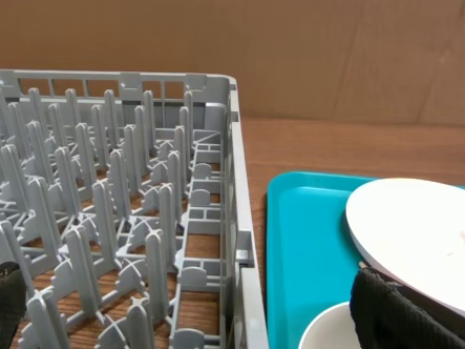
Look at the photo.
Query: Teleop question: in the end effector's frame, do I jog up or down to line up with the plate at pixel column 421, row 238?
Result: down
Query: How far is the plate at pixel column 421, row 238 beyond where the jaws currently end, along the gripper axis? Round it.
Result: 20 centimeters
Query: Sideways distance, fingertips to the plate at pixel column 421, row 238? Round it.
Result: 23 centimeters right
